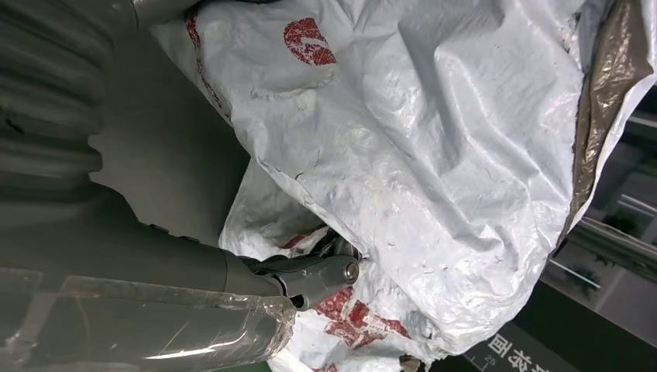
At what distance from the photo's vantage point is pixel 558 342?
24.9cm

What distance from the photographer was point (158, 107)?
0.817ft

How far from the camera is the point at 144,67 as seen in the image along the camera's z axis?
233 mm

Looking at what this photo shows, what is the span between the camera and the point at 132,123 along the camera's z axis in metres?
0.242

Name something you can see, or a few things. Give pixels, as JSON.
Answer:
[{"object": "parcel", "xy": [434, 155]}]

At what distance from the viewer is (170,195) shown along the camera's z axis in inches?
11.02

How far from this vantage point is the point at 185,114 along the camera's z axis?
0.264 metres

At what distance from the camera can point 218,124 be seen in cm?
28.5

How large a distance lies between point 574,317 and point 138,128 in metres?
0.361

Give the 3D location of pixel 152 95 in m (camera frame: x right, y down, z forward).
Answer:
(-0.129, -0.069, 0.243)

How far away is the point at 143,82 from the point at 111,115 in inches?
1.24

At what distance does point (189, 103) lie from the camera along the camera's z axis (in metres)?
0.263

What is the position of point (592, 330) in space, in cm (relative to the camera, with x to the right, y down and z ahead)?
(19.7, 10.5, 24.8)
